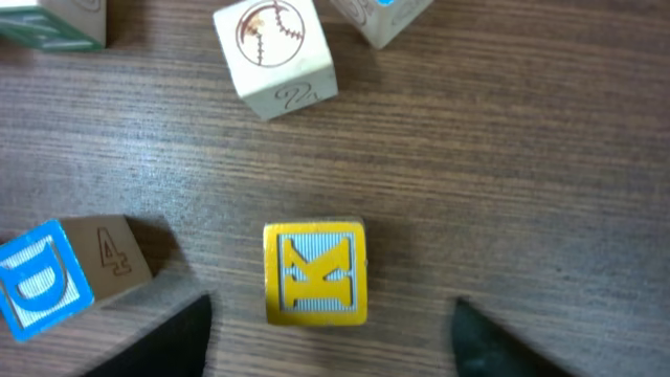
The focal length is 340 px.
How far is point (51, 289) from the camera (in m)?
0.104
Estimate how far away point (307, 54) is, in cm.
10.1
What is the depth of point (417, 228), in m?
0.127
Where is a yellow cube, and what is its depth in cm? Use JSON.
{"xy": [315, 249], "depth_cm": 9.7}
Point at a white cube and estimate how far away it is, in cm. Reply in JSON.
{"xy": [268, 29], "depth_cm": 10.2}
